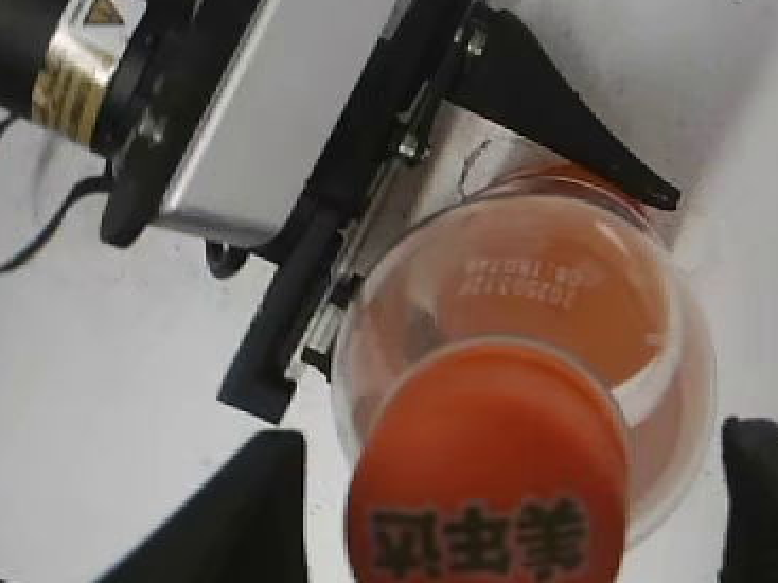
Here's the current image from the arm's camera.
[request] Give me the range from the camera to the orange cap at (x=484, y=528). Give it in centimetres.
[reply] Roughly 10 cm
